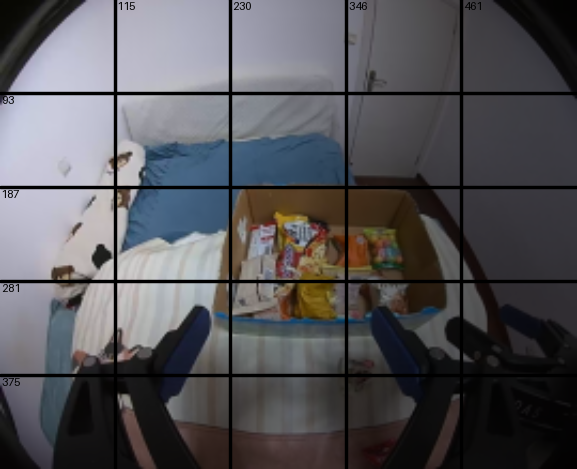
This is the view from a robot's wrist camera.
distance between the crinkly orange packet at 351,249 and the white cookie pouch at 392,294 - 12 centimeters.
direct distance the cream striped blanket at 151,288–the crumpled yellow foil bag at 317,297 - 32 centimeters.
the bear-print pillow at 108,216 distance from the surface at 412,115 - 233 centimeters.
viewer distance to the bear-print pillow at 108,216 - 84 centimeters.
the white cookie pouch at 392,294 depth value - 33 centimeters.
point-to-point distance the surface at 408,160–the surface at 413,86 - 79 centimeters.
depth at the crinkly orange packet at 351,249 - 40 centimeters.
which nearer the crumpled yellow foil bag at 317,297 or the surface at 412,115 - The crumpled yellow foil bag at 317,297.
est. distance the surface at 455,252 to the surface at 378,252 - 24 centimeters.
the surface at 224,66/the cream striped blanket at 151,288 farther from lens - The surface at 224,66.
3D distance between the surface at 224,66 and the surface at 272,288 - 150 centimeters.
